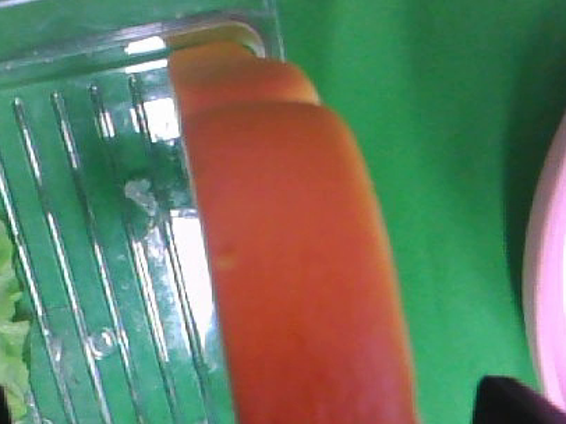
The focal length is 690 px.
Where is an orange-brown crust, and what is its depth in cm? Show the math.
Location: (304, 363)
Endpoints: (232, 376), (406, 344)
Apparent size = √((406 - 232)² + (376 - 344)²) = 177 px
Physical size ≈ 1.7 cm
Depth = focal length · physical size / apparent size = 690 · 1.7 / 177 = 6.6 cm
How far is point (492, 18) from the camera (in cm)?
18.8
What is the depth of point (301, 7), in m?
0.19
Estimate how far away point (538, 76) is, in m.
0.19
